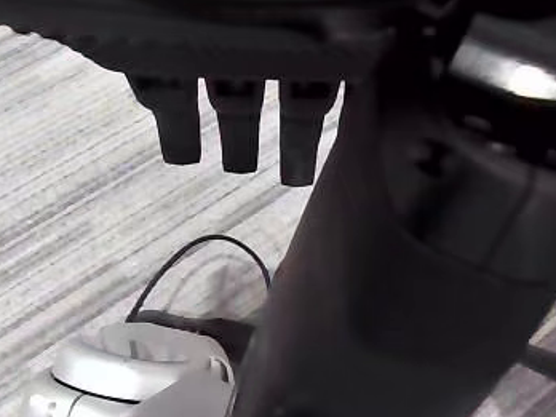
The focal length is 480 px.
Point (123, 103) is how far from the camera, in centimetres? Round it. It's 60 cm away.
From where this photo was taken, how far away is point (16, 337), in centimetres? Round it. Close to 56 cm.
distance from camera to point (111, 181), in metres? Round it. Roughly 0.59 m from the viewpoint.
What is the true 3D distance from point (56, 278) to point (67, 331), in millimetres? My estimate is 63 mm.
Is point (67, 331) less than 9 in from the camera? no
